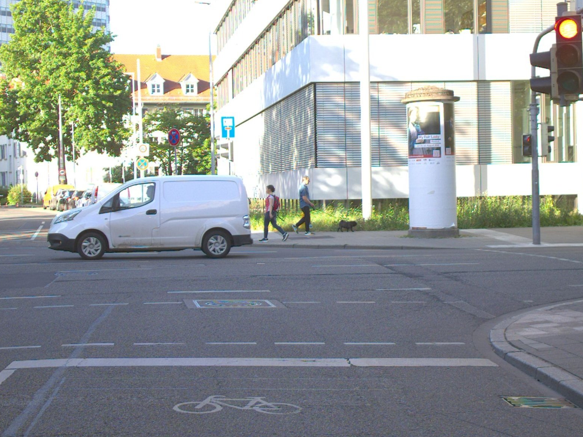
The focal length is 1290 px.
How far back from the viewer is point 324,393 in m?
9.89

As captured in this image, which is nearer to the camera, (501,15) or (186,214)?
(186,214)

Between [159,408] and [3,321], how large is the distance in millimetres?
6557

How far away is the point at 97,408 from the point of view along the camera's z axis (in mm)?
9091

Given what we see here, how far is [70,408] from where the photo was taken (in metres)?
9.05

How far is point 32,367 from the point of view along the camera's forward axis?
1112 cm

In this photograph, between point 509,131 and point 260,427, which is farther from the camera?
point 509,131

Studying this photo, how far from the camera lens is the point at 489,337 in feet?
44.5

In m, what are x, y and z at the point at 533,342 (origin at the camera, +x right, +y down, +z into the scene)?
(2.40, 1.23, 12.85)

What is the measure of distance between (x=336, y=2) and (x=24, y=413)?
44.0m

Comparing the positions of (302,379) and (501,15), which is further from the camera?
(501,15)

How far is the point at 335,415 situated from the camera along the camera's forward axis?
29.3ft

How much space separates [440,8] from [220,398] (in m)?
39.6

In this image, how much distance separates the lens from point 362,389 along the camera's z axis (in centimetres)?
1009

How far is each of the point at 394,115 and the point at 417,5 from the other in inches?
277

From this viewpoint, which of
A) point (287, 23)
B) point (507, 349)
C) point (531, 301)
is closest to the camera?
point (507, 349)

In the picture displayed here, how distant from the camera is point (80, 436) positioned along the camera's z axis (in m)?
8.08

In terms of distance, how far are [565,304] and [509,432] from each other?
28.7 feet

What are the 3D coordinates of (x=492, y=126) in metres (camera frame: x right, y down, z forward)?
(7.44, -3.36, 47.80)

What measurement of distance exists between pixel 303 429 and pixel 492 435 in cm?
122

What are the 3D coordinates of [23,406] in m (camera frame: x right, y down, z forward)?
(-1.90, 1.33, 9.13)

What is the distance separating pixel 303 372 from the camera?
1097cm

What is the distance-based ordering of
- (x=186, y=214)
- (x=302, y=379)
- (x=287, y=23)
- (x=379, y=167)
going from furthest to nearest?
(x=287, y=23) > (x=379, y=167) > (x=186, y=214) > (x=302, y=379)
